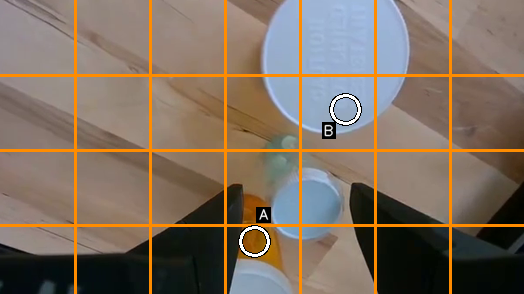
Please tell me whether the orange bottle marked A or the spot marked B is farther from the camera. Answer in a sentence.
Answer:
Given the orange bottle marked A and the spot marked B, the farther one from the lens is the orange bottle marked A.
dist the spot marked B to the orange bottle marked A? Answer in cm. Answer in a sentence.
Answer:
Going straight from the spot marked B to the orange bottle marked A covers 8.2 centimetres.
